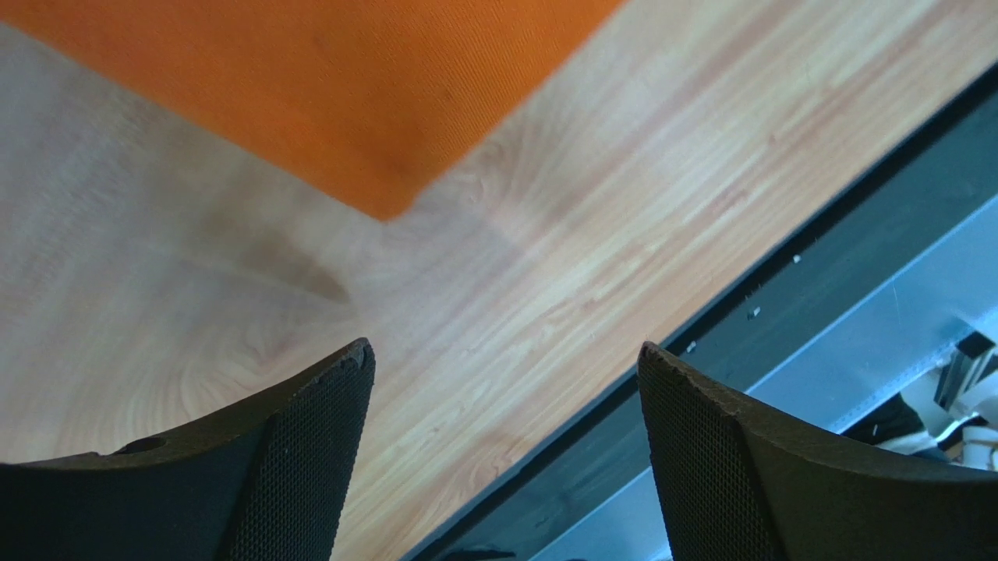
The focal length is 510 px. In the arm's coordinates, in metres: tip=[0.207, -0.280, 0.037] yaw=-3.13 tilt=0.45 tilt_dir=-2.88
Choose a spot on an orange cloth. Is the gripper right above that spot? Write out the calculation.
Orange cloth: at (359, 88)
Going straight down, the gripper lands at: (465, 284)
Offset right in the image ≈ -0.024 m
Offset up in the image ≈ 0.074 m
Image right, in the arm's axes = (cos(yaw), sin(yaw)) = (cos(-3.13), sin(-3.13)) = (-1.000, -0.012)
Image up, in the arm's axes = (-sin(yaw), cos(yaw)) = (0.012, -1.000)
Move = offset right · image right + offset up · image up = -0.024 · (-1.000, -0.012) + 0.074 · (0.012, -1.000) = (0.025, -0.074) m
Target = tip + move = (0.207, -0.280) + (0.025, -0.074) = (0.232, -0.354) m
Distance to move = √(0.025² + (-0.074)²) = 0.078 m
Lined up (within 0.02 m)? 0.078 ≥ 0.02, so no
